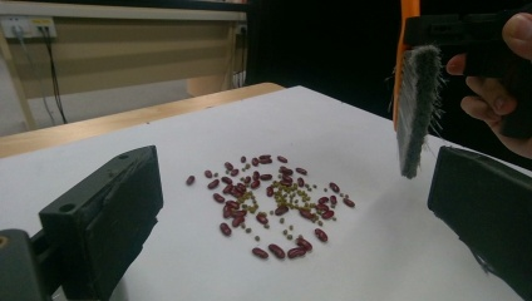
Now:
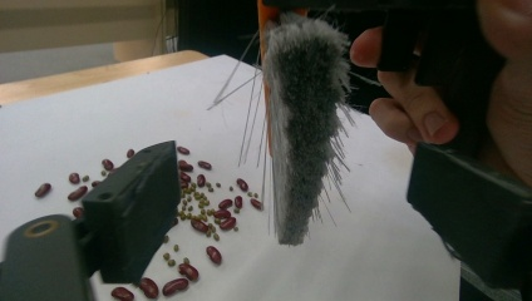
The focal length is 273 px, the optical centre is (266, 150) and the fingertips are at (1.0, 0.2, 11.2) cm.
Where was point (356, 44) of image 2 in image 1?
[450, 63]
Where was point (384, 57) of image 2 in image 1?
[467, 68]
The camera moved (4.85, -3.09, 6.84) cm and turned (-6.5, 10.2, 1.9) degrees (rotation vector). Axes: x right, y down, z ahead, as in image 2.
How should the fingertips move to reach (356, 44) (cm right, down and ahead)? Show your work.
In image 1: (450, 63)
Lens distortion: small
With the camera's turn undone = (450, 63) rotated by (6.5, -10.2, -1.9) degrees = (389, 33)
Parallax in x = 389 − 356 = 33 px
Pixels from centre = 389 − 266 = 123 px
Depth = (focal length × move right − pixels from centre × move ahead) / parallax = (273 × 4.85 − 123 × 6.84) / 33 = (1324.05 − 841.32) / 33 = 482.73 / 33 = 14.6 cm
Right of the camera = (x − centre x) × depth / focal length = (356 − 266) × 14.6 / 273 = 4.8 cm
Down from the camera = (y − centre y) × depth / focal length = (44 − 150) × 14.6 / 273 = -5.7 cm
From the fingertips = (right, down, depth) − fingertips = (4.8, -5.7, 14.6) − (1.0, 0.2, 11.2) = (3.8, -5.9, 3.4) cm
Is that point where the fingertips would close? no
